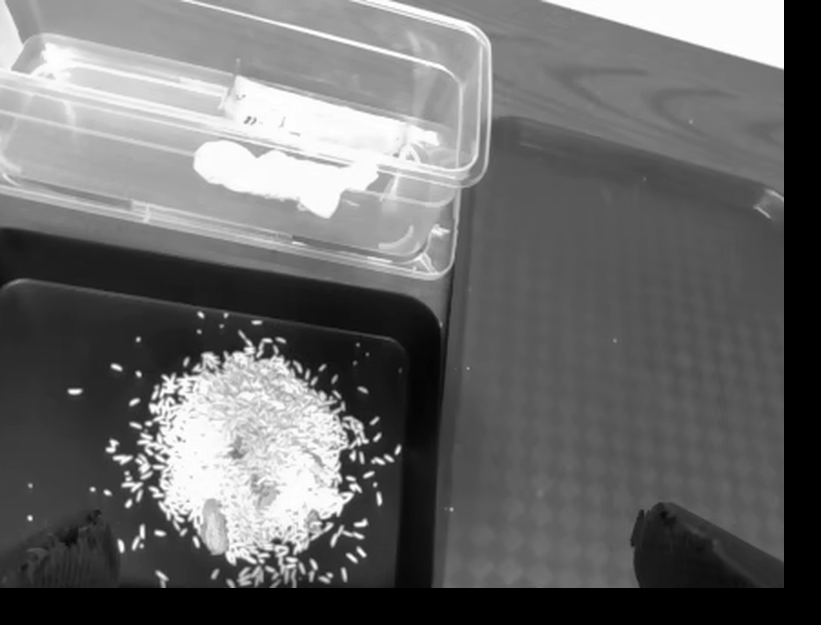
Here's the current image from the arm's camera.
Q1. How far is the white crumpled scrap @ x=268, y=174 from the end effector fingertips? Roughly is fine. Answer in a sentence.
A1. The Euclidean distance from the gripper fingertips to the white crumpled scrap @ x=268, y=174 is 278mm.

